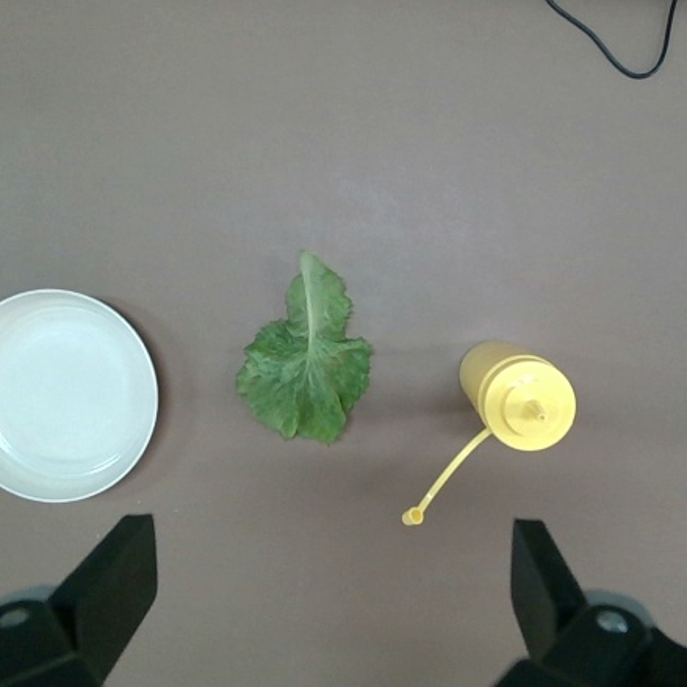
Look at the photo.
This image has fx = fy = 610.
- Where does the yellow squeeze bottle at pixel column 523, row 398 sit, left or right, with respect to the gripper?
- Right
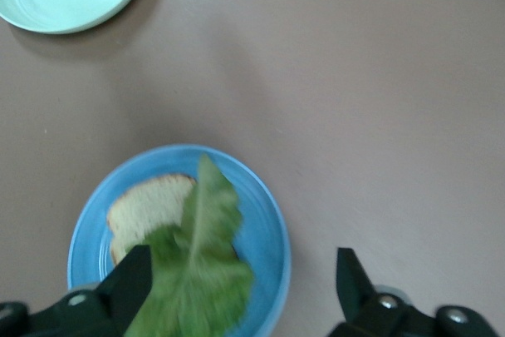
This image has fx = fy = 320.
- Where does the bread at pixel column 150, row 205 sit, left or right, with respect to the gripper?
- Left
